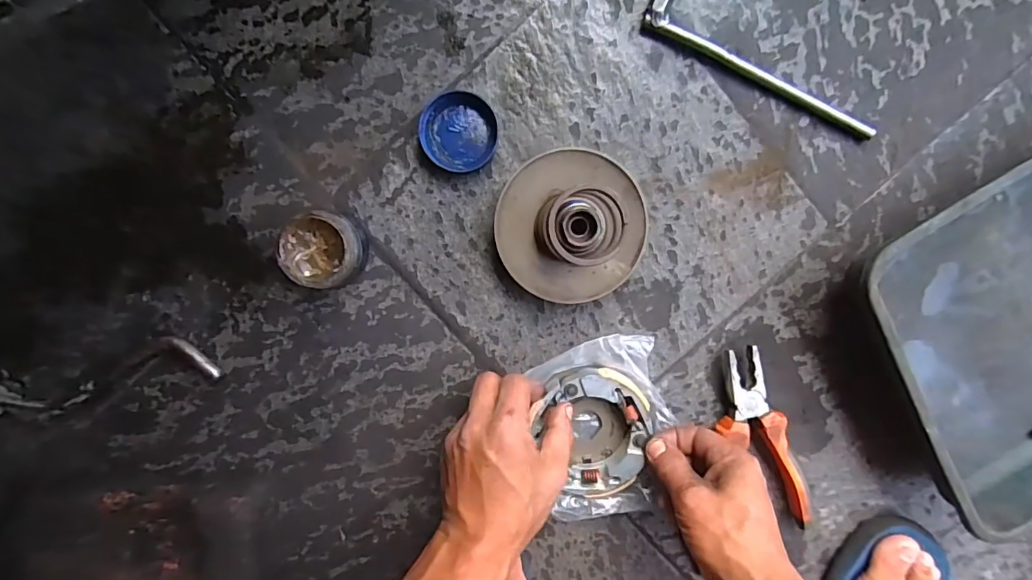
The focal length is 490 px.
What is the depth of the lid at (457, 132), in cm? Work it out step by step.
Edge pixels: (457, 90), (457, 173)
Real size: about 6.6 cm
Apparent size = 173 - 90 = 83 px
Distance = focal length * real size / apparent size = 490 * 6.6 / 83 = 39.0 cm
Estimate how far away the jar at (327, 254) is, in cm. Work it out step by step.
Edge pixels: (275, 251), (367, 251)
Real size: about 7.3 cm
Apparent size = 367 - 275 = 92 px
Distance = focal length * real size / apparent size = 490 * 7.3 / 92 = 38.9 cm
